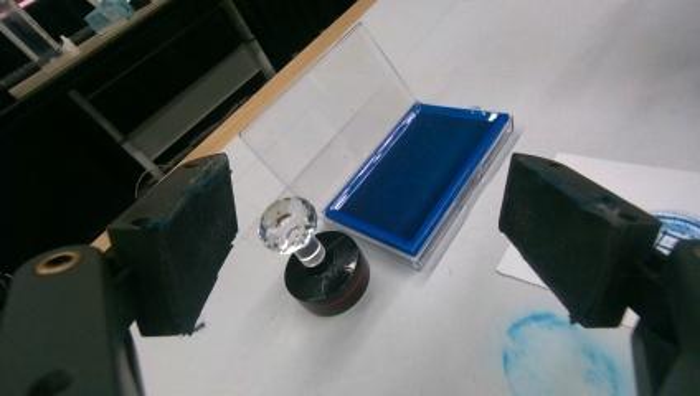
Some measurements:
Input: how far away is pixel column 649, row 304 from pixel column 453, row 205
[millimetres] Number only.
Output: 168
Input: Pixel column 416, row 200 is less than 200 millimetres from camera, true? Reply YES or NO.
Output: NO
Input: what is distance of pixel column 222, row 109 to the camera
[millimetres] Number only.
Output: 1770
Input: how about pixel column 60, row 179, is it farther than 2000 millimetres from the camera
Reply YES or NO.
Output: NO
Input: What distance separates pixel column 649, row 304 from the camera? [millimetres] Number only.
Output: 66
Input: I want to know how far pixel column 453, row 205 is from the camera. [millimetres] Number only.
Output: 232
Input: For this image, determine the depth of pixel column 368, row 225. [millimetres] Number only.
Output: 245
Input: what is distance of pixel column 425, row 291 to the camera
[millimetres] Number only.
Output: 214
